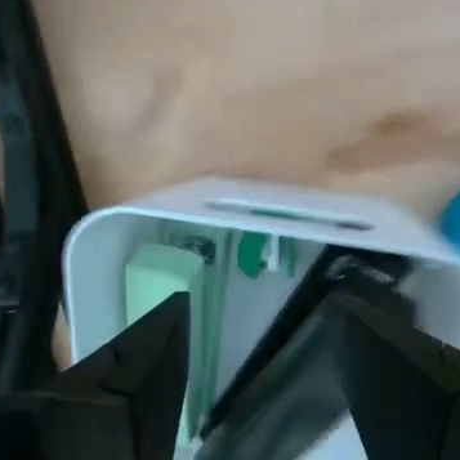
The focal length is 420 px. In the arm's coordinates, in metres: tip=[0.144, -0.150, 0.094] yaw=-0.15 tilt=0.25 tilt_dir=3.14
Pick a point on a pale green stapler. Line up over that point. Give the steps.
Pale green stapler: pixel (159, 286)
Going straight down, the gripper lands at: (290, 203)
Offset right in the picture: about -0.051 m
Offset up in the picture: about -0.031 m
Picture right, in the arm's axes = (cos(yaw), sin(yaw)) = (cos(-0.15), sin(-0.15)) = (0.989, -0.149)
Picture up, in the arm's axes = (-sin(yaw), cos(yaw)) = (0.149, 0.989)
Move = offset right * picture right + offset up * picture up = -0.051 * (0.989, -0.149) + (-0.031) * (0.149, 0.989) = (-0.055, -0.023) m
New position = tip + move = (0.144, -0.150) + (-0.055, -0.023) = (0.089, -0.173) m
Length of the move = sqrt((-0.055)^2 + (-0.023)^2) = 0.060 m
Lined up before moving (within 0.02 m)? 0.060 >= 0.02, so no
